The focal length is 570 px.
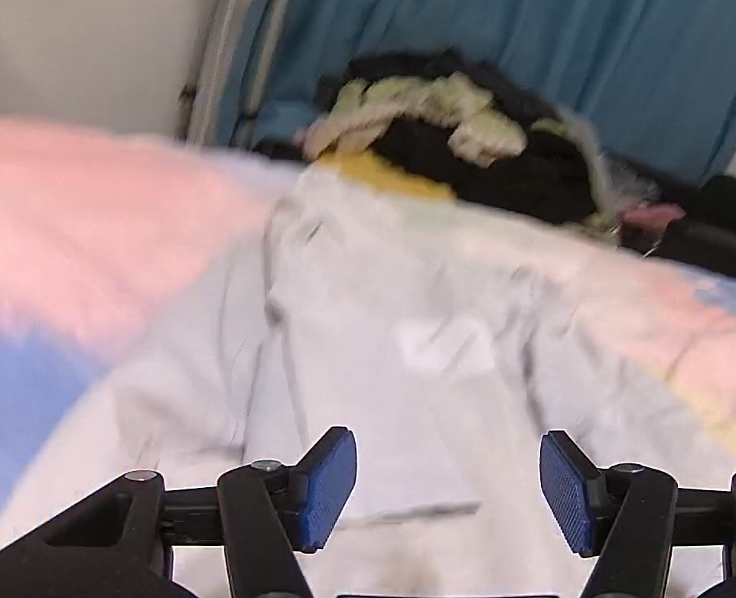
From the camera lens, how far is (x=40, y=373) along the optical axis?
11.03 inches

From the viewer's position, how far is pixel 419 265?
1.767 feet

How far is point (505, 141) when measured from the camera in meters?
1.237

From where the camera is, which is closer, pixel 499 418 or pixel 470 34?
pixel 499 418

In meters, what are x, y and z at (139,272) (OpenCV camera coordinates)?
(-0.162, -0.019, 0.383)

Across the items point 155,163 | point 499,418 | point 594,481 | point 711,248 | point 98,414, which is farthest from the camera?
point 711,248

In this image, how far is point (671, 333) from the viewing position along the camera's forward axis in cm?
56.1

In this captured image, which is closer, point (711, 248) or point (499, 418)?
point (499, 418)

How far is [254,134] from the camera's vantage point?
1.308m

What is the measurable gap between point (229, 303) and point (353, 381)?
10.1 cm

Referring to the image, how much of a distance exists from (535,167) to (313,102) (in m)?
0.661

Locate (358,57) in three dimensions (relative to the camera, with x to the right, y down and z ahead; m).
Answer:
(-0.041, -0.672, 1.505)

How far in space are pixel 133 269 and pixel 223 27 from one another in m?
0.917

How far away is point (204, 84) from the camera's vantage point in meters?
1.218

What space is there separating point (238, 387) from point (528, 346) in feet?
0.773

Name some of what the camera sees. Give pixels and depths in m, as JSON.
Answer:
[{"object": "white shirt", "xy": [406, 344], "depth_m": 0.396}]

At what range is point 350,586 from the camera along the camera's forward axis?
219 mm

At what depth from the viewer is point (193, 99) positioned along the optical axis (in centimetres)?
128.3
